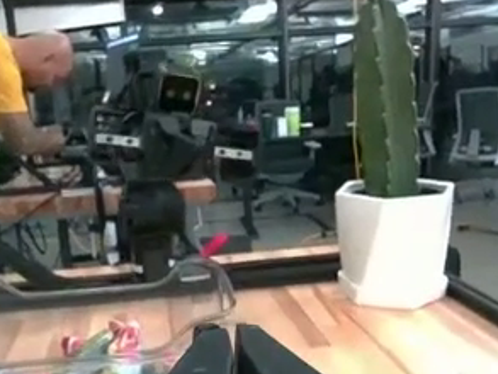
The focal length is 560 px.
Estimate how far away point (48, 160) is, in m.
2.06
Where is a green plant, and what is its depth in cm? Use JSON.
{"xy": [386, 113], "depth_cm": 62.8}
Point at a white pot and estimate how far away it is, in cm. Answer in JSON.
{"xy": [390, 228], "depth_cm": 63.2}
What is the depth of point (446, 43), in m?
4.68
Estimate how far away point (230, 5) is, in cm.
473.1
